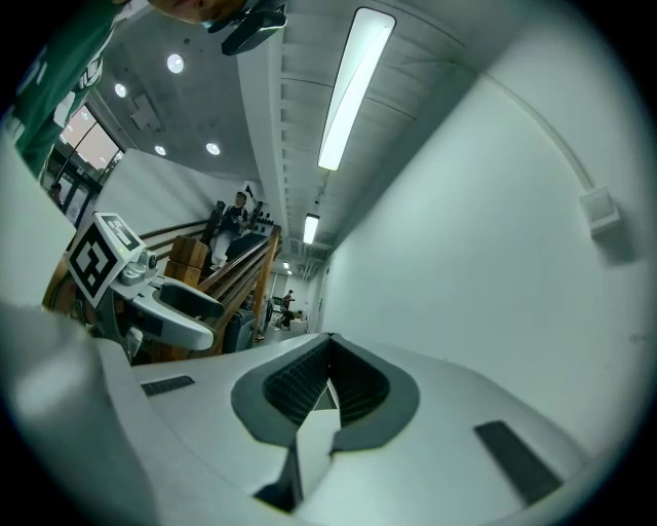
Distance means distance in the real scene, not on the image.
[request] Quick check: how far is the spot at (368,177) from the spot at (359,320)? A rough figure will do.
[reply] 1.6 m.
[request] Tell me whether the spot at (231,189) is closer to the camera than the spot at (359,320).
[reply] No.
[request] What's the range from the camera to the spot at (334,230)? A rough figure will do.
[reply] 3.1 m.
[request] Do you think the spot at (446,338) or the spot at (368,177) is closer to the camera?
[reply] The spot at (446,338).
[request] Give me the range from the camera to the spot at (384,307). A rough figure will do.
[reply] 0.9 m.
[request] Along the viewing direction, how far away is the spot at (288,146)? A rough figure will do.
[reply] 1.4 m.
[request] I want to know how far the spot at (446,338) is from the spot at (384,307). A rough figure will do.
[reply] 0.5 m.
[request] I'd like to know the distance between the spot at (231,189) and the spot at (334,230). A rough figure will do.
[reply] 2.6 m.
